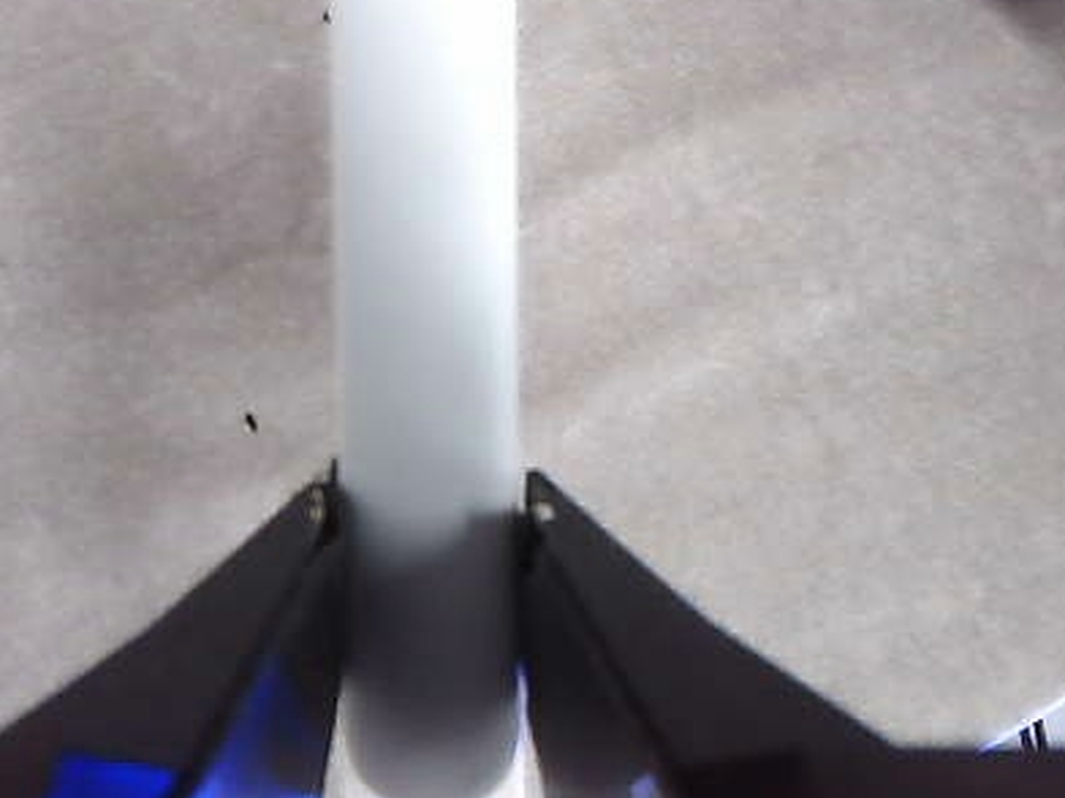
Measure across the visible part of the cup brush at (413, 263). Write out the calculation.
Actual span ≈ 1.7 cm
Edges: (335, 264), (517, 262)
Span in pixels = √((517 − 335)² + (264 − 262)²) = 182 px
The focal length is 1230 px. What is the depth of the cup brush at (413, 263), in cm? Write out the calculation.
Depth = focal length × actual span / span in pixels = 1230 × 1.7 / 182 = 11.5 cm
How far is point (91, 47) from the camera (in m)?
0.348
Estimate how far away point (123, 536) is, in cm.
30.4
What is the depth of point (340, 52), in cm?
11.5
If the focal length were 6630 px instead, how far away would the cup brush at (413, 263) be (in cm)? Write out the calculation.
Depth = focal length × actual span / span in pixels = 6630 × 1.7 / 182 = 61.9 cm
